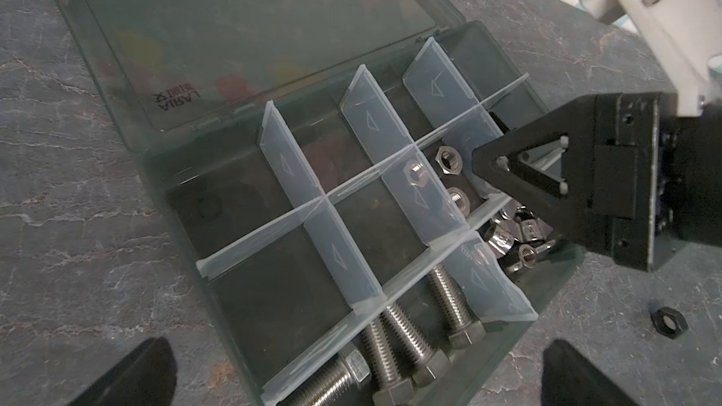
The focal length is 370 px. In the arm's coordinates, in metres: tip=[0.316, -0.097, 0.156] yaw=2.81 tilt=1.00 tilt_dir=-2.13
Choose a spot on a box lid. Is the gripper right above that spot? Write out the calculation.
Box lid: at (228, 2)
Where the gripper would land: (264, 366)
Gap right in the picture ≈ -0.058 m
Gap up in the picture ≈ 0.253 m
Picture right, in the arm's axes = (cos(yaw), sin(yaw)) = (cos(2.81), sin(2.81)) = (-0.946, 0.326)
Picture up, in the arm's axes = (-sin(yaw), cos(yaw)) = (-0.326, -0.946)
Move = gap right × picture right + gap up × picture up = -0.058 × (-0.946, 0.326) + 0.253 × (-0.326, -0.946) = (-0.028, -0.258) m
Target = tip + move = (0.316, -0.097) + (-0.028, -0.258) = (0.288, -0.355) m
Length of the move = √((-0.028)² + (-0.258)²) = 0.260 m
Lined up (within 0.02 m)? 0.260 ≥ 0.02, so no
